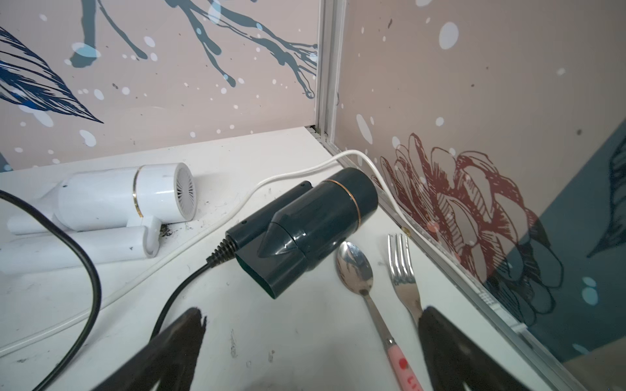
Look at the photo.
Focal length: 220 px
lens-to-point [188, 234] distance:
26.5 cm
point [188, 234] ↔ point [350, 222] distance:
19.2 cm
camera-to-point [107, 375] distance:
16.4 cm
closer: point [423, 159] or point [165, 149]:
Point [423, 159]
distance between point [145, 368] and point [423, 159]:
33.4 cm
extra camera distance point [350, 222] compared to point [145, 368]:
16.3 cm
